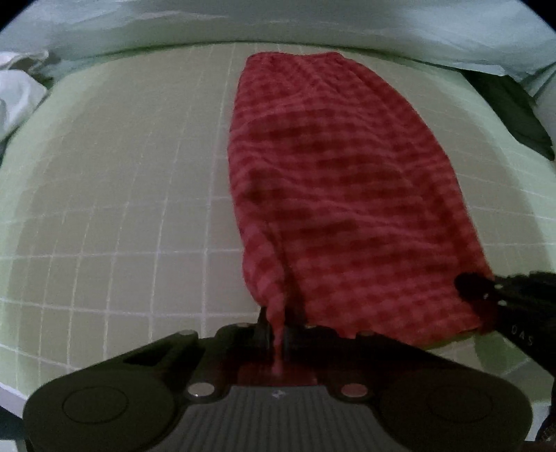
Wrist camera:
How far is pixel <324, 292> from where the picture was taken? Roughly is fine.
15 cm
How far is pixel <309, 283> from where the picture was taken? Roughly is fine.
15 cm
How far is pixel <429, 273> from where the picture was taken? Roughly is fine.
16 cm
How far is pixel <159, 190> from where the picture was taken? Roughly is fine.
21 cm
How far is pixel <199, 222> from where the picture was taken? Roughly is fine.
20 cm
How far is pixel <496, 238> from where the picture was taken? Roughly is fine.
23 cm
